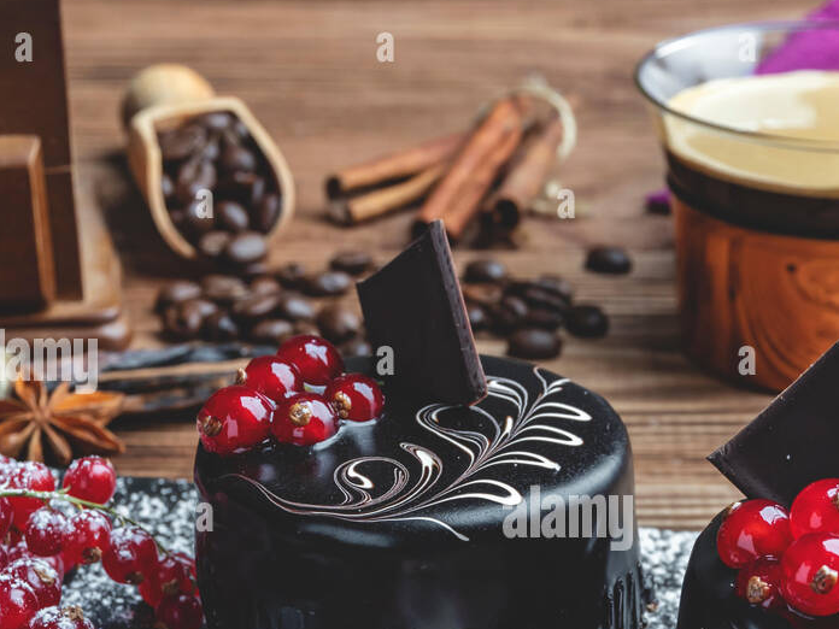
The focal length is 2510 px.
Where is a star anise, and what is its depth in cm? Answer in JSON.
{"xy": [50, 423], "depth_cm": 47.8}
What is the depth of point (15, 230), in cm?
49.7
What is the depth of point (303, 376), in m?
0.409
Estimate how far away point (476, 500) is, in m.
0.383
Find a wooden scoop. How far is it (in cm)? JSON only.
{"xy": [170, 110], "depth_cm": 56.7}
